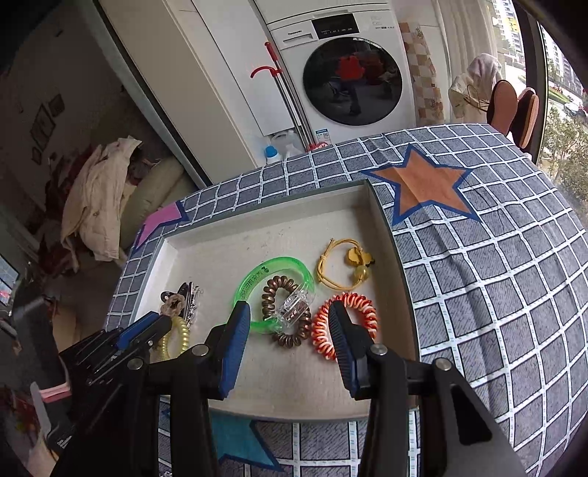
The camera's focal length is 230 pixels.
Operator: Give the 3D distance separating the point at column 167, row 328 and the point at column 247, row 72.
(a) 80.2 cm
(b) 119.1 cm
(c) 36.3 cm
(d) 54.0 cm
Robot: (b) 119.1 cm
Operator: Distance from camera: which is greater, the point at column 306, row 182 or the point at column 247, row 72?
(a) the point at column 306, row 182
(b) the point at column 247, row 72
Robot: (b) the point at column 247, row 72
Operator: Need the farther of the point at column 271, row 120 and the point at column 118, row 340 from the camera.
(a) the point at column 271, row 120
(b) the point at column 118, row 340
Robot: (a) the point at column 271, row 120
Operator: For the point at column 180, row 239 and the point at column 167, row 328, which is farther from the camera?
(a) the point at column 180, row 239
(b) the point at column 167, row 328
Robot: (a) the point at column 180, row 239
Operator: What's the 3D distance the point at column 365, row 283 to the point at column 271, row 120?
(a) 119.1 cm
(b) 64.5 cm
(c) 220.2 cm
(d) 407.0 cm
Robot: (a) 119.1 cm
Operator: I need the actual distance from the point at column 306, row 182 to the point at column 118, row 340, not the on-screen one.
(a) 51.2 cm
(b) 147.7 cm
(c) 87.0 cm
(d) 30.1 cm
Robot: (d) 30.1 cm
